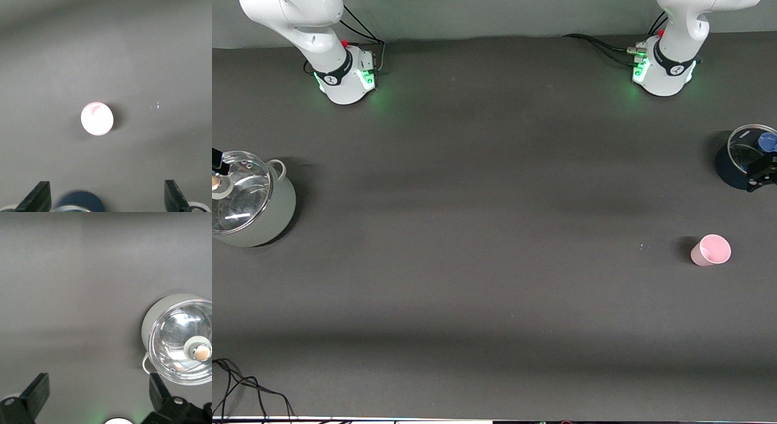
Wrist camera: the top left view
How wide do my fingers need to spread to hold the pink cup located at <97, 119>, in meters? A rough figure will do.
0.08 metres
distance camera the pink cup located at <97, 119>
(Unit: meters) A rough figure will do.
0.50 metres
